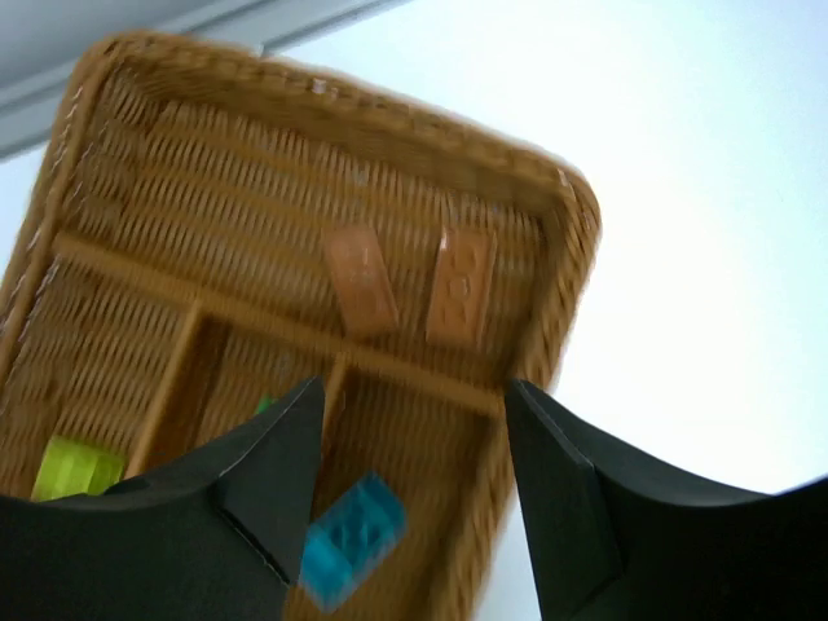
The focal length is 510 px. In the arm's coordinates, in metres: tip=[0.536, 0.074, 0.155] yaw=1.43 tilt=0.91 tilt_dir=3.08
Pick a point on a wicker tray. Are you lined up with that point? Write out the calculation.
Wicker tray: at (214, 152)
Where the gripper would land if lowered straight down: (438, 371)
Gap right in the picture ~ -0.141 m
Gap up in the picture ~ 0.135 m
Picture right, in the arm's axes = (cos(yaw), sin(yaw)) = (cos(1.43), sin(1.43)) = (0.140, 0.990)
Picture up, in the arm's axes = (-sin(yaw), cos(yaw)) = (-0.990, 0.140)
Move = gap right * picture right + gap up * picture up = -0.141 * (0.140, 0.990) + 0.135 * (-0.990, 0.140) = (-0.153, -0.121) m
New position = tip + move = (0.536, 0.074) + (-0.153, -0.121) = (0.383, -0.047) m
Length of the move = sqrt((-0.153)**2 + (-0.121)**2) = 0.195 m
Lined up (within 0.02 m)? 0.195 >= 0.02, so no
